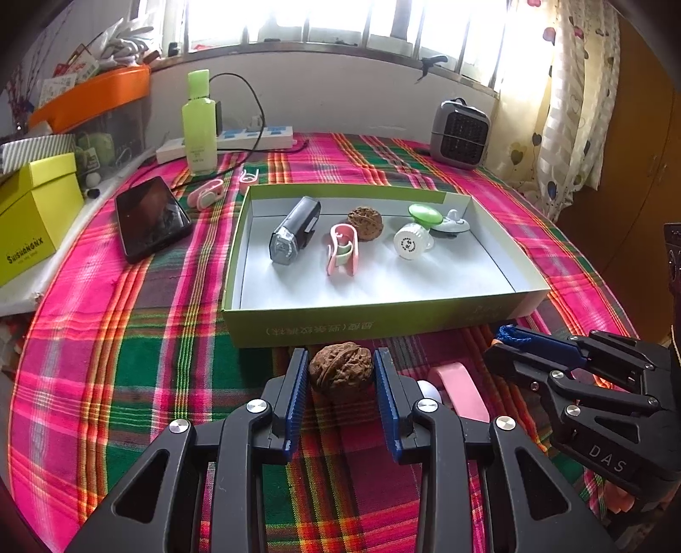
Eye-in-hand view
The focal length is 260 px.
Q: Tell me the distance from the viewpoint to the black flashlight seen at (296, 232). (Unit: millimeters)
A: 188 mm.
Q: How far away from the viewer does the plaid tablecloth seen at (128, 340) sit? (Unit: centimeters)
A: 13.6 cm.
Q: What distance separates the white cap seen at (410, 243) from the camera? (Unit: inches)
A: 8.2 in.
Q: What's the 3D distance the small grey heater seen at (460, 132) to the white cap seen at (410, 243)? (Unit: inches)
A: 14.3 in.
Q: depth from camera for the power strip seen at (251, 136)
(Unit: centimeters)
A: 37.3 cm.
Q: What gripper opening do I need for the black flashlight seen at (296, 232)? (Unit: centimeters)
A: 2.6 cm.
